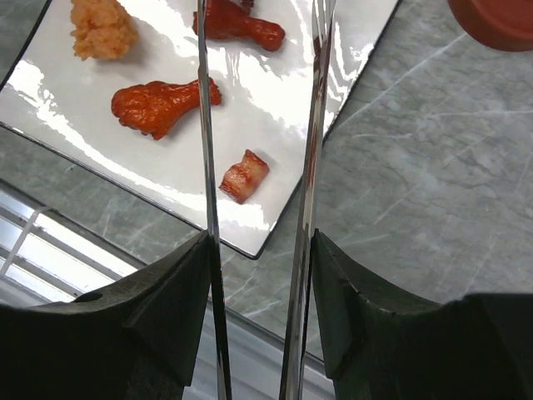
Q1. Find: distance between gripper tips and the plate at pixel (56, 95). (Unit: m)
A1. Looks like 0.193 m.

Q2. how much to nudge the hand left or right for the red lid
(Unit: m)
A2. Roughly 0.165 m right.

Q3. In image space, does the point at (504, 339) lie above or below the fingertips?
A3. In the photo, the point at (504, 339) is below the fingertips.

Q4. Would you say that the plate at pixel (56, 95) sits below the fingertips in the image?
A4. No.

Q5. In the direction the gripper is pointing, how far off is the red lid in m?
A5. 0.161 m along the approach axis.

